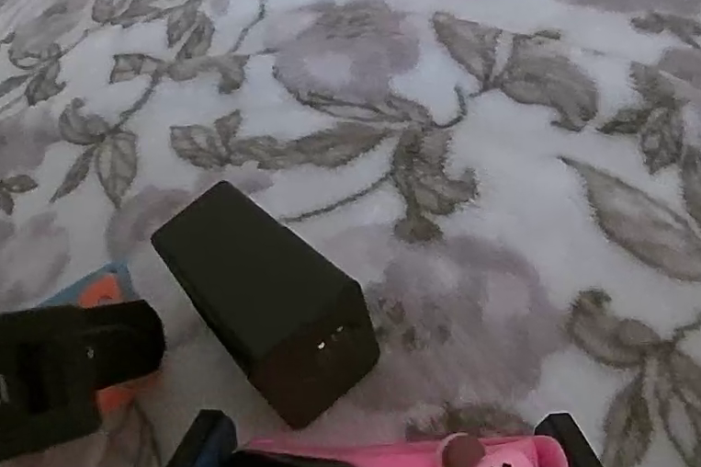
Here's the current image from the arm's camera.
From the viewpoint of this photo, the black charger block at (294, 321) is 112 mm away.
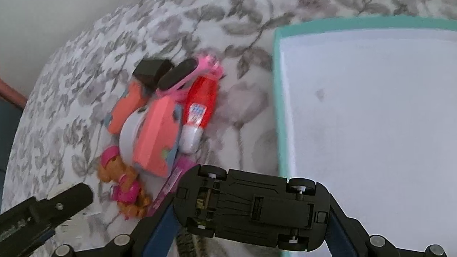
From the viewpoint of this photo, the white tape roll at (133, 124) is 183 mm away.
